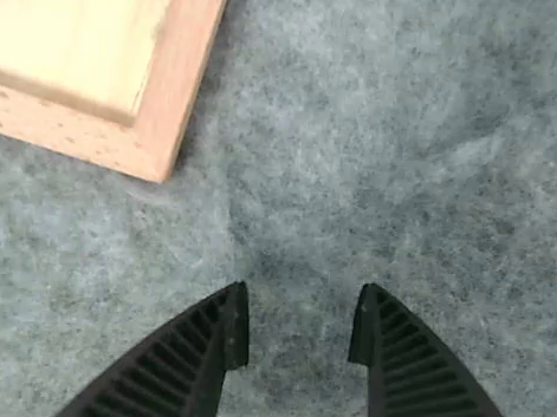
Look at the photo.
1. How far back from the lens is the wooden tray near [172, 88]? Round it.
4 inches
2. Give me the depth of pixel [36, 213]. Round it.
5 inches
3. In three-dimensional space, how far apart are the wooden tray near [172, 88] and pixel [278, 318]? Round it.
2 inches
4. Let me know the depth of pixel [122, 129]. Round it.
4 inches
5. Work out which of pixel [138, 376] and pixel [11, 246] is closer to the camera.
Pixel [138, 376]
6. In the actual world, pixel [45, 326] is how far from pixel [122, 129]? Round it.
2 inches
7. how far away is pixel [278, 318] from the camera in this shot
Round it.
5 inches
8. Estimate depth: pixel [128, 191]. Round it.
5 inches
